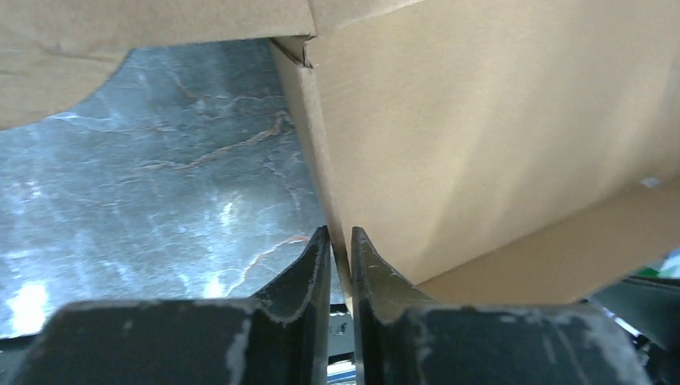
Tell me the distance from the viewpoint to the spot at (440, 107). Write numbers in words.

eighteen centimetres

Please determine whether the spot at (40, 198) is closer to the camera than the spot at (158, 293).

yes

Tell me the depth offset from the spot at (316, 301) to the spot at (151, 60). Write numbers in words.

four centimetres

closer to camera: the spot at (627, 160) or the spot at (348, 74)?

the spot at (348, 74)

